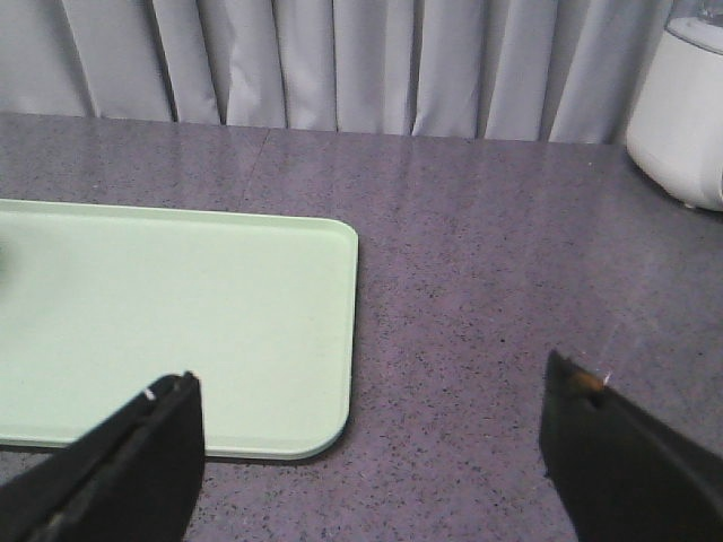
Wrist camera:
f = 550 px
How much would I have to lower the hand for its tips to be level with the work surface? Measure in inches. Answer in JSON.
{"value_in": 7.4}

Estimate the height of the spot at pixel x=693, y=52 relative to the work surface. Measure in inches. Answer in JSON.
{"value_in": 6.1}

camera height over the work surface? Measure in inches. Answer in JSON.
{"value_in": 11.0}

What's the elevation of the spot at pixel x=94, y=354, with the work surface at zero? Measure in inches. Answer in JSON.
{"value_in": 0.0}

